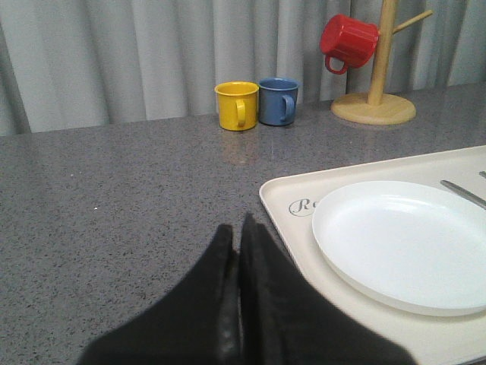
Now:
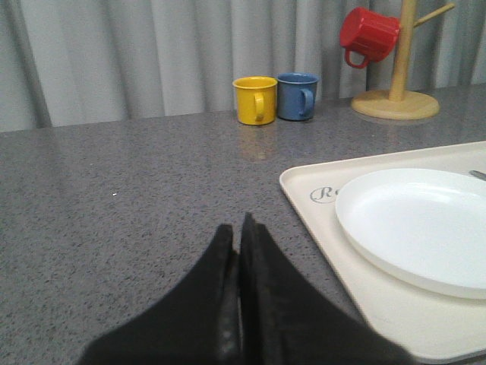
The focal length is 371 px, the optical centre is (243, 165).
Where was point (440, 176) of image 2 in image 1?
[412, 190]
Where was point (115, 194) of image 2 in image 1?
[96, 208]
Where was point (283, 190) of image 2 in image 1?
[263, 203]
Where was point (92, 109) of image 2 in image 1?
[71, 114]
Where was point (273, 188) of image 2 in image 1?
[253, 200]
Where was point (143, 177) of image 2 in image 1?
[124, 189]
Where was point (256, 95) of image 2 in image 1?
[237, 102]
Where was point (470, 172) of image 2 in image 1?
[441, 182]
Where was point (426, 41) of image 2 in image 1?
[405, 44]
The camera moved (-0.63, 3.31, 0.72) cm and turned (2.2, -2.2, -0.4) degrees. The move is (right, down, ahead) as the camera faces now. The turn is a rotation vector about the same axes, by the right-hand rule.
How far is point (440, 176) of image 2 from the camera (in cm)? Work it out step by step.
In image 1: (412, 190)
Lens distortion: small
Without the rotation = (412, 190) rotated by (-2.2, 2.2, 0.4) degrees = (430, 206)
Parallax in y = 206 - 176 = 30 px
Pixels from centre = 206 - 165 = 41 px
Depth = (focal length * move down - pixels from centre * move ahead) / parallax = (371 * 3.31 - 41 * 0.72) / 30 = (1228.01 - 29.52) / 30 = 1198.49 / 30 = 39.9 cm
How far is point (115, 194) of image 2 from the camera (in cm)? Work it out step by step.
In image 1: (96, 208)
Lens distortion: small
Without the rotation = (96, 208) rotated by (-2.2, 2.2, 0.4) degrees = (111, 221)
Parallax in y = 221 - 194 = 27 px
Pixels from centre = 221 - 165 = 56 px
Depth = (focal length * move down - pixels from centre * move ahead) / parallax = (371 * 3.31 - 56 * 0.72) / 27 = (1228.01 - 40.32) / 27 = 1187.69 / 27 = 44.0 cm
